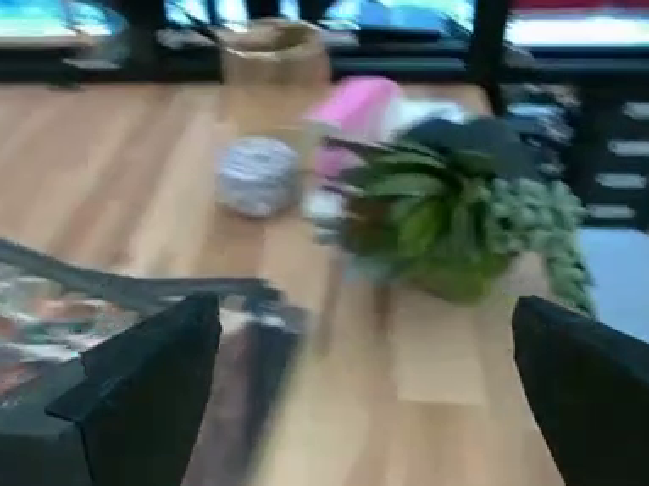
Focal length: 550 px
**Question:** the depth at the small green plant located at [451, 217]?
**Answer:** 311 mm

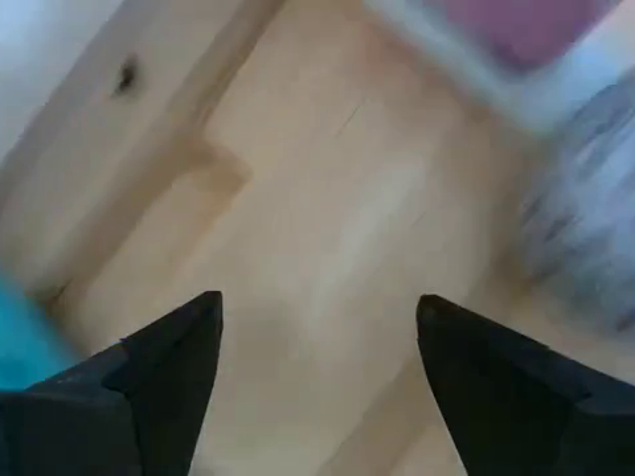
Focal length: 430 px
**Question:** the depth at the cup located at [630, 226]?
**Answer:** 121 mm

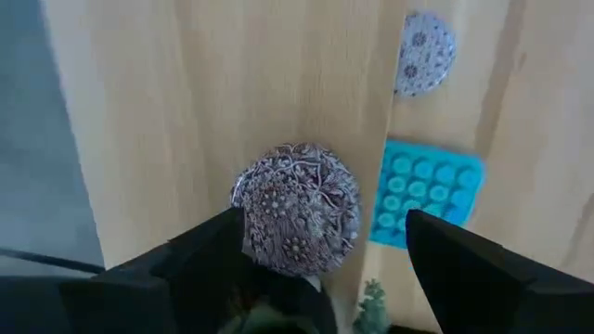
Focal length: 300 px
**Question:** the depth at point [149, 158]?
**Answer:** 179 mm

